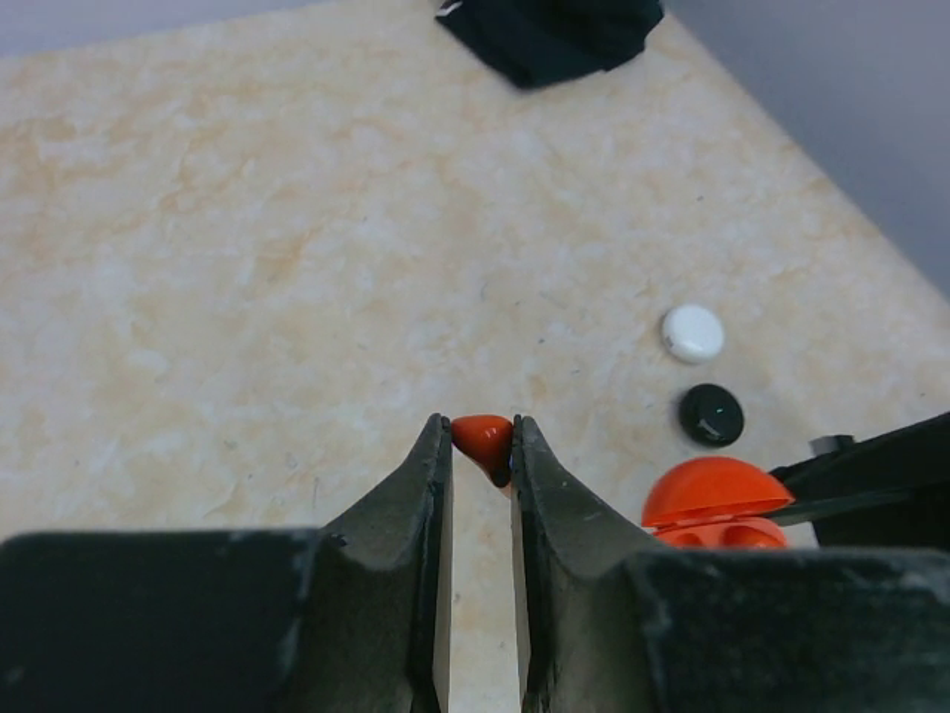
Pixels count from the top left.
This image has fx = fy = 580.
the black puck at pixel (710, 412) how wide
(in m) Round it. about 0.05 m
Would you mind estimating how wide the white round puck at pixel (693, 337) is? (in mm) about 48 mm
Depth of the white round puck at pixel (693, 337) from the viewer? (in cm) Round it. about 45 cm
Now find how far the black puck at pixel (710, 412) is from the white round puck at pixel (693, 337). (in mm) about 61 mm
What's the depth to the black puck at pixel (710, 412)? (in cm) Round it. about 42 cm
